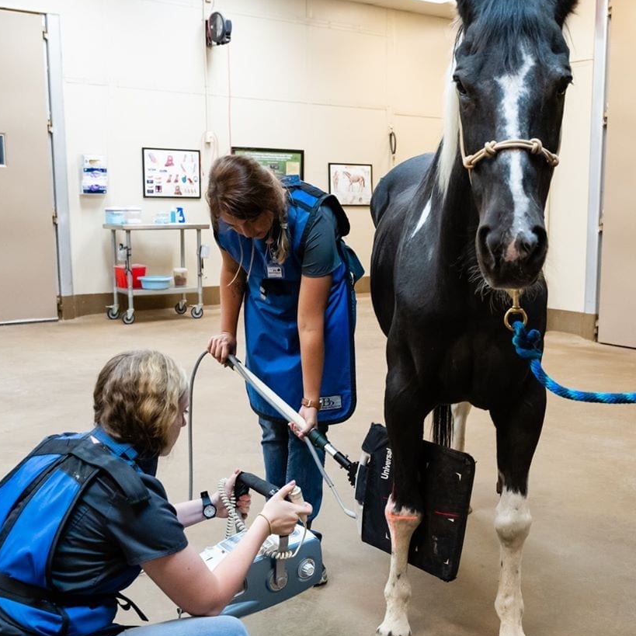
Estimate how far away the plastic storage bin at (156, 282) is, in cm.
737.5
